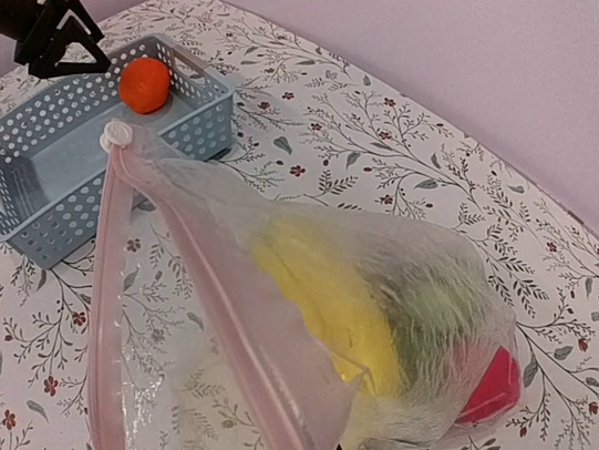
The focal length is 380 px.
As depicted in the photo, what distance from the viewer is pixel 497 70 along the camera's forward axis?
0.415 meters

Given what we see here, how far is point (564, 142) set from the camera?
1.320 ft

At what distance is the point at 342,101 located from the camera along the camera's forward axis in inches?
20.15

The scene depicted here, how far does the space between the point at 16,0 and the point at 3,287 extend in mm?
300

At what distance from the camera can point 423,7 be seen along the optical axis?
432mm

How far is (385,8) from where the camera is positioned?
47.3cm

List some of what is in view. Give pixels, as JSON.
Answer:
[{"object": "yellow banana", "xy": [323, 302]}, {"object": "pinkish zipper", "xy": [111, 302]}]

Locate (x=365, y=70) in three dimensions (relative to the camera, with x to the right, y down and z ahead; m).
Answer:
(0.108, -0.252, 0.574)

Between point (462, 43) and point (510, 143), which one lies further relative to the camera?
point (510, 143)

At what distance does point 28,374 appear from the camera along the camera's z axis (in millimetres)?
283

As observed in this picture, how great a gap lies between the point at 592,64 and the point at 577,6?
7.0cm

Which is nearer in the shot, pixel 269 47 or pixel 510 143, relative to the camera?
pixel 510 143

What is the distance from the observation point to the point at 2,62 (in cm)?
57.2

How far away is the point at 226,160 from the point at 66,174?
210 mm

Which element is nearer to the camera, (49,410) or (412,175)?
(49,410)

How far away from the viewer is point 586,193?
1.356 feet

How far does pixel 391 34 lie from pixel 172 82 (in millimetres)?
323

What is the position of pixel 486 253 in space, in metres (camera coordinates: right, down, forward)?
(0.209, 0.031, 0.385)
